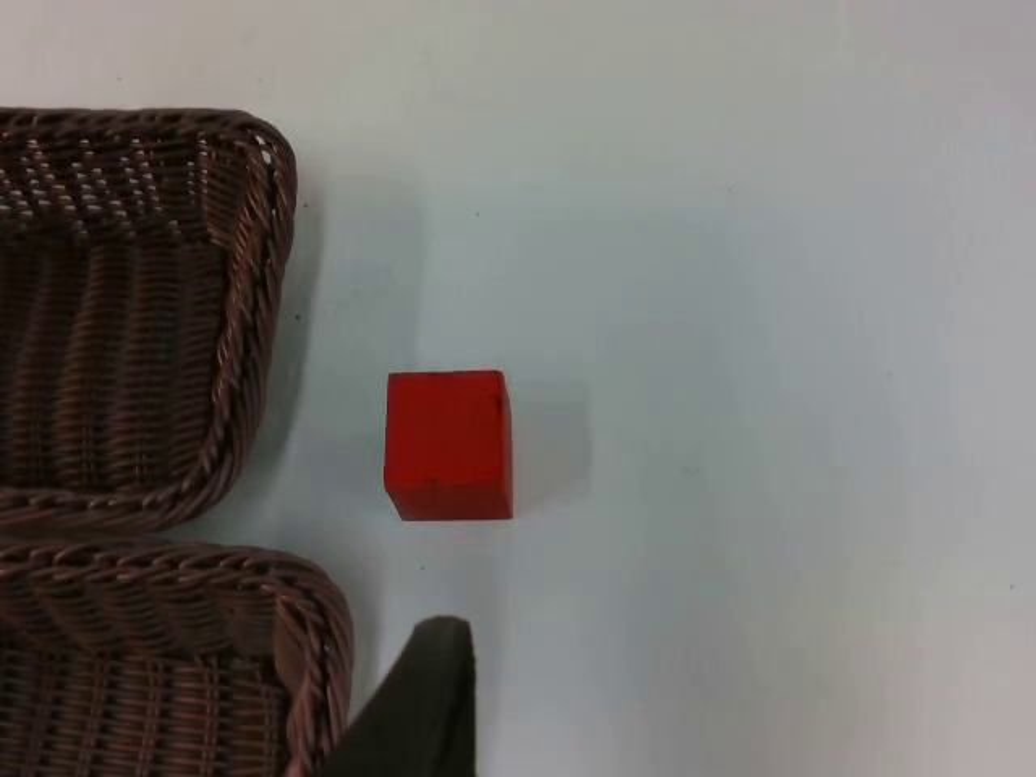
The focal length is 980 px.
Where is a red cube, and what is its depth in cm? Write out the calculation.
Pixel: (447, 428)
Endpoints: (447, 373), (447, 518)
Span in pixels = 518 − 373 = 145 px
Real span ≈ 6.3 cm
Distance = focal length × real span / span in pixels = 980 × 6.3 / 145 = 42.6 cm
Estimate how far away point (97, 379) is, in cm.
45.0
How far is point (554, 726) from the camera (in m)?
0.393
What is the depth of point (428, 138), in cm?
51.5
